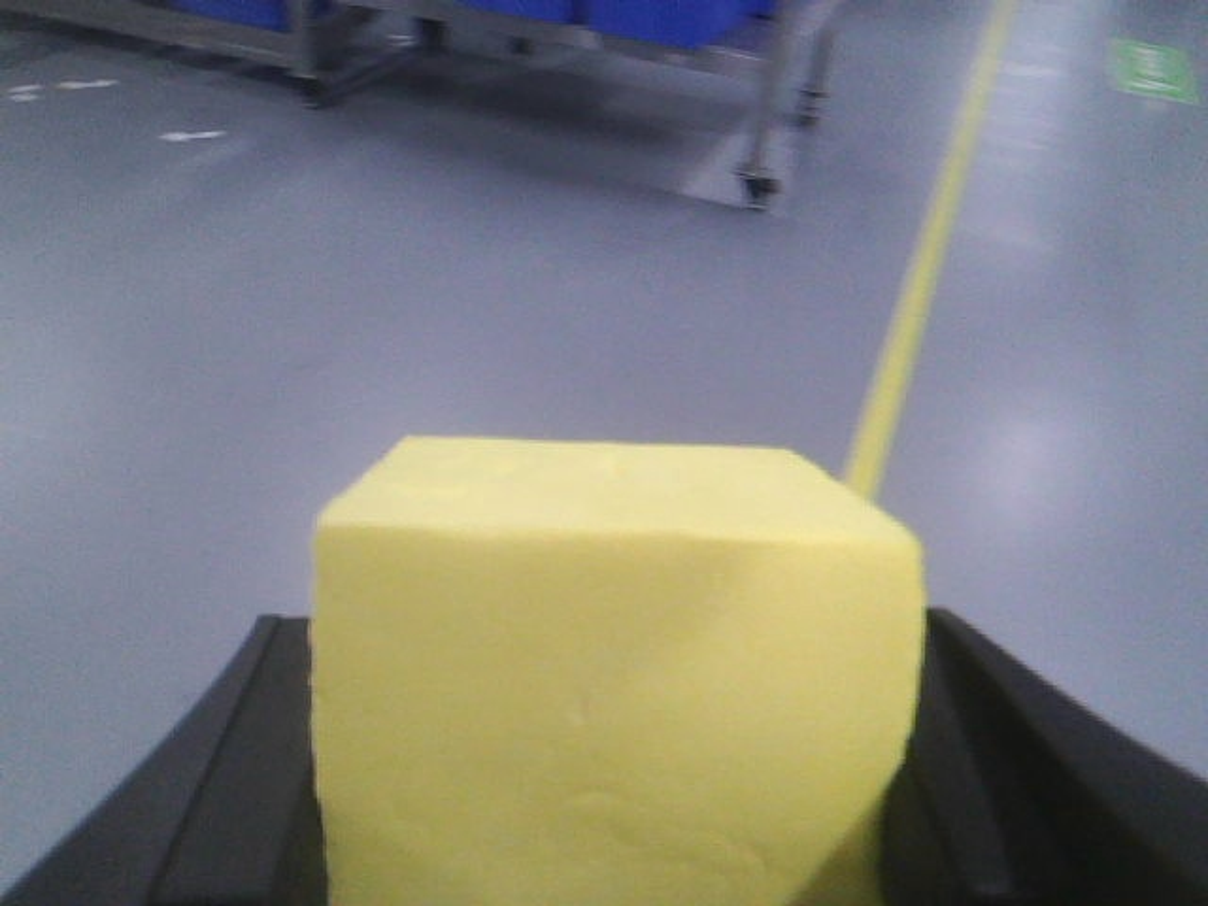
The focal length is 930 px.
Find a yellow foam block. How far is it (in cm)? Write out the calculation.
Pixel: (614, 661)
Edge pixels: (312, 671), (920, 671)
Apparent size = 920 - 312 = 608 px
Actual size ~ 5.8 cm
Depth = focal length * actual size / apparent size = 930 * 5.8 / 608 = 8.9 cm
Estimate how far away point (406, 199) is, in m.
2.372
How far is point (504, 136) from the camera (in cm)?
269.7
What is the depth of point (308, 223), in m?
2.245
